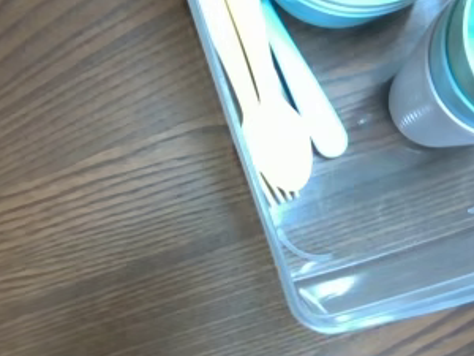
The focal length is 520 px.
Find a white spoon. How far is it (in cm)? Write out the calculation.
Position in the image: (323, 121)
Edge pixels: (262, 2), (339, 156)
Apparent size = √((339 - 262)² + (156 - 2)²) = 172 px
Real size ≈ 10.1 cm
Depth = focal length · real size / apparent size = 520 · 10.1 / 172 = 30.5 cm
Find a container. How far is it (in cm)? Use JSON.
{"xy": [421, 230], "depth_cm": 32.3}
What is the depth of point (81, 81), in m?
0.327
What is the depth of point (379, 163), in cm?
32.2
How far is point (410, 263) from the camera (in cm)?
31.0
